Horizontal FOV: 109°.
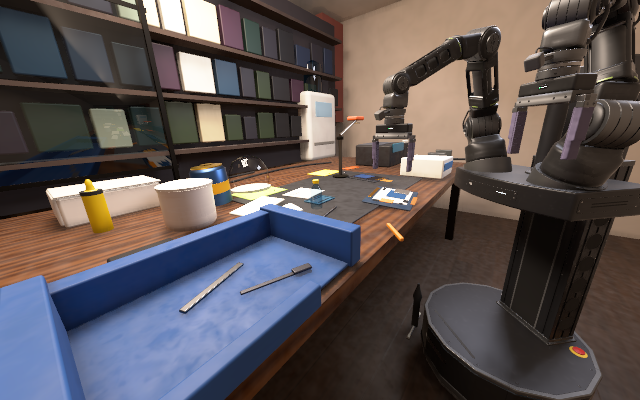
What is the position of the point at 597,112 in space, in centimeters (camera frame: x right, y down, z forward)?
(66.1, -20.8, 55.2)

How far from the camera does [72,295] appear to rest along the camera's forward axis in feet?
1.37

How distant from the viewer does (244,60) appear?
7.259 ft

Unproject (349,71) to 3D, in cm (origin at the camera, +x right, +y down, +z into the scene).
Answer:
(44.9, -195.5, 352.5)

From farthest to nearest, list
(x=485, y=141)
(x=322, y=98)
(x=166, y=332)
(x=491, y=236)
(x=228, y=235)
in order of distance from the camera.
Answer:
(x=322, y=98), (x=491, y=236), (x=485, y=141), (x=228, y=235), (x=166, y=332)

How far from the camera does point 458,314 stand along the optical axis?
1076 millimetres

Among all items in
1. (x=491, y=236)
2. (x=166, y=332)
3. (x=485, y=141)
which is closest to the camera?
(x=166, y=332)

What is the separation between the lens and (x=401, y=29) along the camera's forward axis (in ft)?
9.73

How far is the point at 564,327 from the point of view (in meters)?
0.91

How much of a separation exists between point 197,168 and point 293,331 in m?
0.95

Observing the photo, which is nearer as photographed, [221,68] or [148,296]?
[148,296]

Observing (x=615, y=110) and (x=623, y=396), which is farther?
(x=623, y=396)

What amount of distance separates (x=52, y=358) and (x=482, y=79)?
1.19m

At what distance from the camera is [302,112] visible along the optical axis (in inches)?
112.29

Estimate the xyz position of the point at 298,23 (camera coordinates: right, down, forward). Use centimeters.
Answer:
(-23.2, -190.8, 250.5)

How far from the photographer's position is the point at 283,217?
0.71 meters

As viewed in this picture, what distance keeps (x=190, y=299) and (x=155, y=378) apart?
16.8 centimetres

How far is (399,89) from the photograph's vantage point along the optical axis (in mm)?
713

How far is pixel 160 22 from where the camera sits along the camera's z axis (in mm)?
1677

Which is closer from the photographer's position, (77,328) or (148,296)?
(77,328)

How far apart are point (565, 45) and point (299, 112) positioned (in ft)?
8.76

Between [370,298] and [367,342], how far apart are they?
0.34 metres

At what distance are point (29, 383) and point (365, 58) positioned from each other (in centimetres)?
392.7
